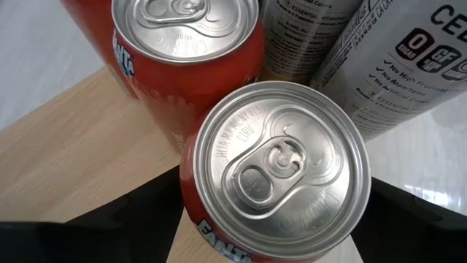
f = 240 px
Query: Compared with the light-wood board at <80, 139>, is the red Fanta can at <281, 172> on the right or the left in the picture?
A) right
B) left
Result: A)
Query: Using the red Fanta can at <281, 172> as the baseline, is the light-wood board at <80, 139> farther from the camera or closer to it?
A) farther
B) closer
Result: A)
